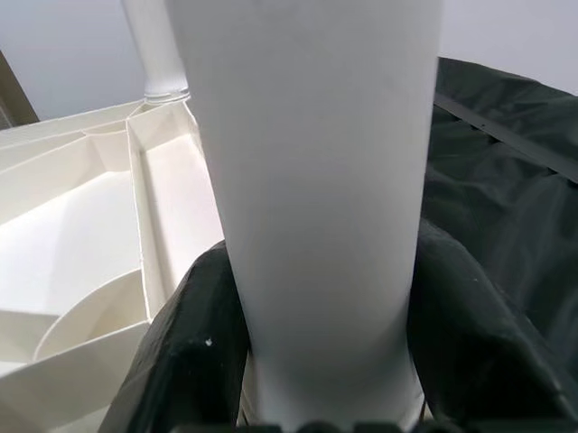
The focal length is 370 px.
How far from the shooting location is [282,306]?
6.2cm

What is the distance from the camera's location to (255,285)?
6.3cm

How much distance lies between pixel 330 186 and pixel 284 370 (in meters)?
0.04

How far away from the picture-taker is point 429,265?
6.5cm

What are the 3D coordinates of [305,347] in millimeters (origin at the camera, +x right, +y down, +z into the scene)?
(3, 24, 65)

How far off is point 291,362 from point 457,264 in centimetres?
3.5

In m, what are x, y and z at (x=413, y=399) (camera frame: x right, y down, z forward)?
(0.027, 0.040, 0.078)

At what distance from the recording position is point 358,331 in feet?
0.21

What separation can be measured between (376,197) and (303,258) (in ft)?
0.05

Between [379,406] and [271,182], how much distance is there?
0.174ft

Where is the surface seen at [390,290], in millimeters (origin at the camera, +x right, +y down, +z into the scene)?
(17, 13, 61)

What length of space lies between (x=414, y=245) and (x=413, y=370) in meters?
0.03

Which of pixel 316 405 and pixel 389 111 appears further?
pixel 316 405

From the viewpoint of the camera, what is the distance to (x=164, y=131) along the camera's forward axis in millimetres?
305

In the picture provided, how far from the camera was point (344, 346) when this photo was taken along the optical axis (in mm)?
65

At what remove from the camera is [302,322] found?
0.204 ft

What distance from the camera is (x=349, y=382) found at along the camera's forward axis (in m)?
0.07

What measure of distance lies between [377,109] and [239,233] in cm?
2.8

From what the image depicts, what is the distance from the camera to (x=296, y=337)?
0.06m
